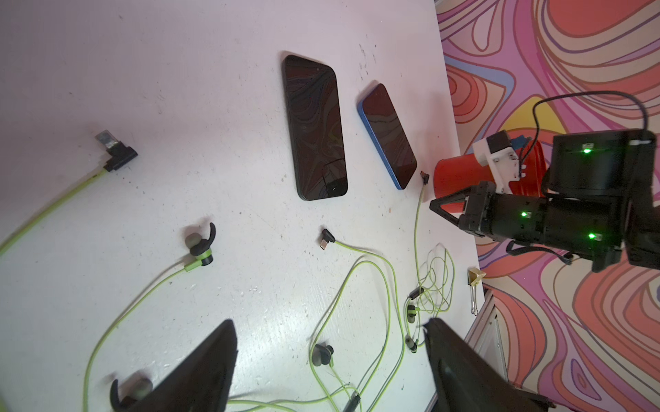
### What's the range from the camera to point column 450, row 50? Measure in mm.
It's 566 millimetres away.

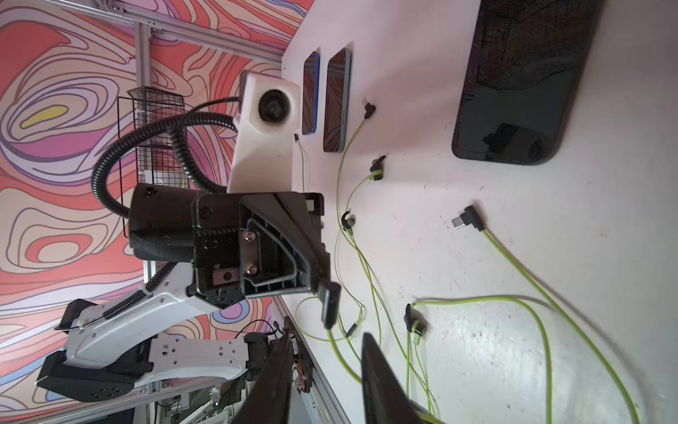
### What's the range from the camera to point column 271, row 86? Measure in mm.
It's 162 millimetres away.

